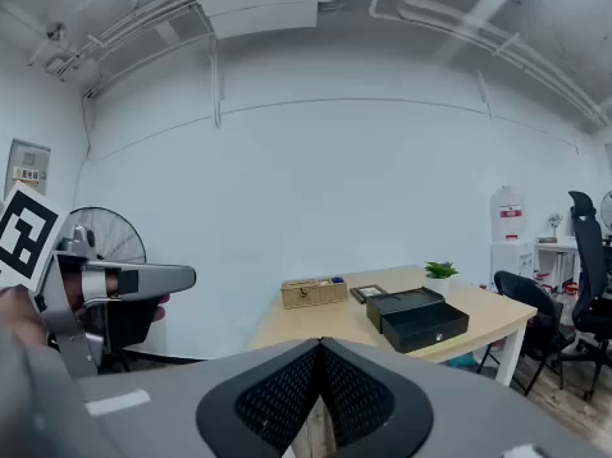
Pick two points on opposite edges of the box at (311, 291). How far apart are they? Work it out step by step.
Actual span ≈ 30.1 cm
Edges: (281, 295), (346, 288)
Span in the image = sqrt((346 - 281)^2 + (295 - 288)^2) = 65 px
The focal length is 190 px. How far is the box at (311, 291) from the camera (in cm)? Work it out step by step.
Distance from the camera = focal length * actual span / span in the image = 190 * 30.1 / 65 = 88.0 cm
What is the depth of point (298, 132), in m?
1.333
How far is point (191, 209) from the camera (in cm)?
131.6
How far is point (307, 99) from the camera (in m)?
1.315
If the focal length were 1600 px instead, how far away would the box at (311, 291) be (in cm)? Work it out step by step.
Distance from the camera = focal length * actual span / span in the image = 1600 * 30.1 / 65 = 740.9 cm
